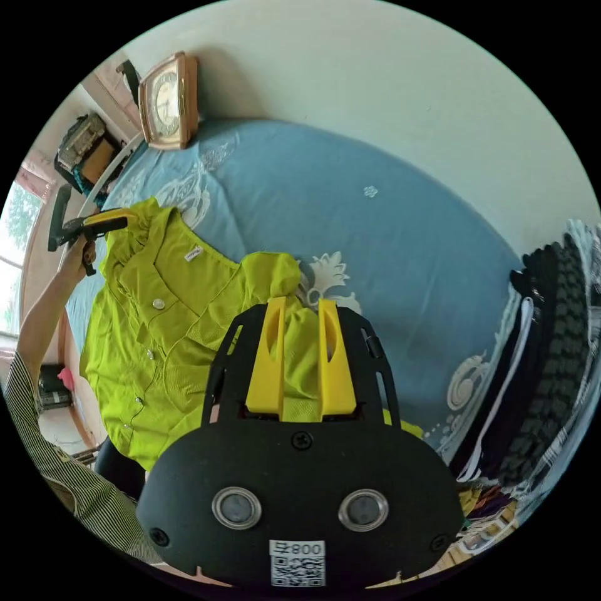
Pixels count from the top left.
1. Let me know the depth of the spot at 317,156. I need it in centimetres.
around 27.7 centimetres
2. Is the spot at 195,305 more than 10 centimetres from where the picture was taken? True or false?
true
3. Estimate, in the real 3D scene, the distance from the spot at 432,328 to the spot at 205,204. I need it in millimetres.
around 474 millimetres
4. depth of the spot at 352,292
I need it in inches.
around 9.6 inches
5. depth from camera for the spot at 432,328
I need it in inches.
around 8.8 inches
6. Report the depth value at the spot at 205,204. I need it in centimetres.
around 29.3 centimetres
